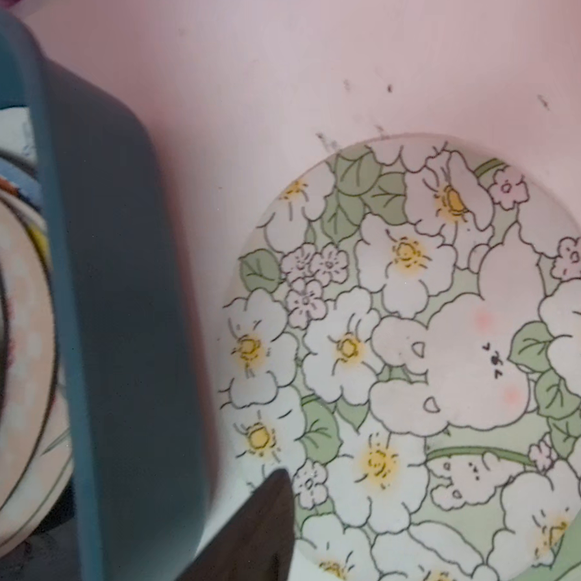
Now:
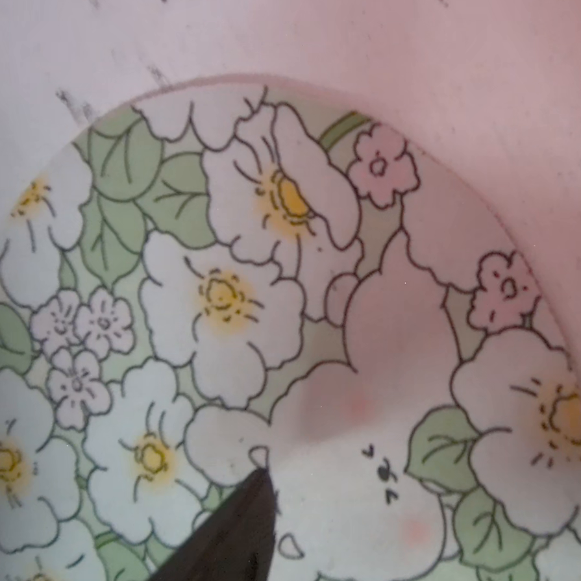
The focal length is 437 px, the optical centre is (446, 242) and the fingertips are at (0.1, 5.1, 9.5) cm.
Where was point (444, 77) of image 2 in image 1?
[545, 145]
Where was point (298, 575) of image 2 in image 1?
[434, 423]
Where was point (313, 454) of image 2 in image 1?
[451, 347]
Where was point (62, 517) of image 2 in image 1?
[281, 384]
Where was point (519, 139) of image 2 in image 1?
out of view
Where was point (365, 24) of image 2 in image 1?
[504, 114]
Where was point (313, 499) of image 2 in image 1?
[449, 375]
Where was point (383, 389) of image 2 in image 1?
[498, 310]
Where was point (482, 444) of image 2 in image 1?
[554, 344]
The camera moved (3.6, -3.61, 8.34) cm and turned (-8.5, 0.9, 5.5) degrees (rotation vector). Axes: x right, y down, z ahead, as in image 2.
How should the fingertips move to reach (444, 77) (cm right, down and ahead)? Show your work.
In image 1: (545, 145)
Lens distortion: small
Corrected for the turn = (545, 145) rotated by (8.5, -0.9, -5.5) degrees = (529, 65)
Parallax in x = 529 - 444 = 85 px
Pixels from centre = 529 - 446 = 83 px
Depth = (focal length · move right - pixels from centre · move ahead) / parallax = (437 · 3.6 - 83 · 8.34) / 85 = (1573.2 - 692.22) / 85 = 880.98 / 85 = 10.4 cm
Right of the camera ≈ 0.0 cm
Down from the camera ≈ -3.6 cm
Offset = (right, down, depth) - fingertips = (0.0, -3.6, 10.4) - (0.1, 5.1, 9.5) = (-0.1, -8.7, 0.9) cm
Between the fingers? no
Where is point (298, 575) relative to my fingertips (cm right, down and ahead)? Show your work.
In image 1: (434, 423)
Lens distortion: small
Corrected for the turn = (434, 423) rotated by (8.5, -0.9, -5.5) degrees = (441, 352)
Parallax in y = 352 - 575 = -223 px
Pixels from centre = 352 - 242 = 110 px
Depth = (focal length · move down - pixels from centre · move ahead) / parallax = (437 · (-3.61) - 110 · 8.34) / (-223) = (-1577.57 - 917.4) / (-223) = -2494.97 / (-223) = 11.2 cm
Right of the camera ≈ -3.8 cm
Down from the camera ≈ 8.0 cm
Offset = (right, down, depth) - fingertips = (-3.8, 8.0, 11.2) - (0.1, 5.1, 9.5) = (-3.9, 2.9, 1.7) cm
Between the fingers? no
